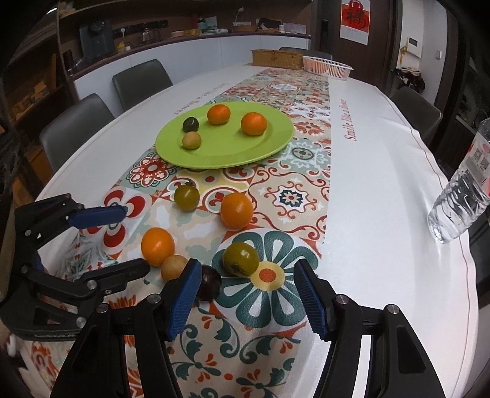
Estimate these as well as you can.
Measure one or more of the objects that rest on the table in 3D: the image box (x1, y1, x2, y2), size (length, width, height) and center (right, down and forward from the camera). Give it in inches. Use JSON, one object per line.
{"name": "green tomato", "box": [222, 242, 259, 277], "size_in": [1.0, 0.9, 1.0], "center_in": [-0.1, 2.0, 5.7]}
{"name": "green tomato", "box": [174, 184, 200, 212], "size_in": [1.0, 0.8, 1.0], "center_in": [-2.3, 0.1, 7.5]}

